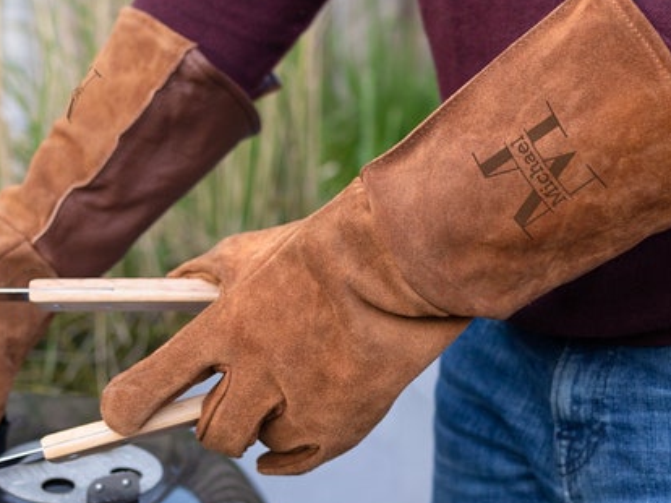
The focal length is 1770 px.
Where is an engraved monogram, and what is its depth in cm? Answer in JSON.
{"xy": [540, 169], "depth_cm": 94.2}
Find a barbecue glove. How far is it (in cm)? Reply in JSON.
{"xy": [448, 236], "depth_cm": 95.8}
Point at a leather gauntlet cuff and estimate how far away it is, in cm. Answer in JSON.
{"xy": [553, 159], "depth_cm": 94.1}
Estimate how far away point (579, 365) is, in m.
1.142
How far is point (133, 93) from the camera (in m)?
1.218
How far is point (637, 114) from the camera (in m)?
0.925
